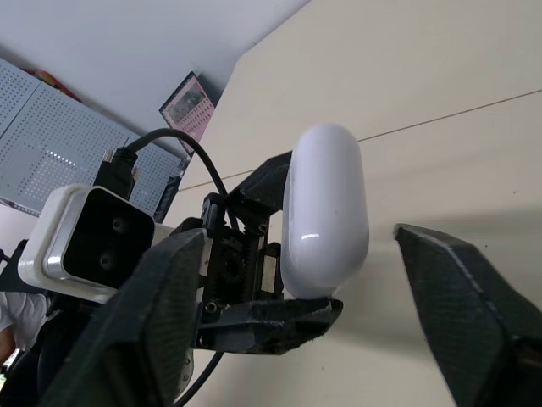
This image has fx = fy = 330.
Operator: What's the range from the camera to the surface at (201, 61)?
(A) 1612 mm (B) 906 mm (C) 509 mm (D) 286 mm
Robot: B
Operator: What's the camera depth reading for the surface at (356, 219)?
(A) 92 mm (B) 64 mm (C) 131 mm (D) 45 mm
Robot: A
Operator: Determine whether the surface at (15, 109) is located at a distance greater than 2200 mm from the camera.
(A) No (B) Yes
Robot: A
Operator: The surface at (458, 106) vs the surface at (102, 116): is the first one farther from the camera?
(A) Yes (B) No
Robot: B
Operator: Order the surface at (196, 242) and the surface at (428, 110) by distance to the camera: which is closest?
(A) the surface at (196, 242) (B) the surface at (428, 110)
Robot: A
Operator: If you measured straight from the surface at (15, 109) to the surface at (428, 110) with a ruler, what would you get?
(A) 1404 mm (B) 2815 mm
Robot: A
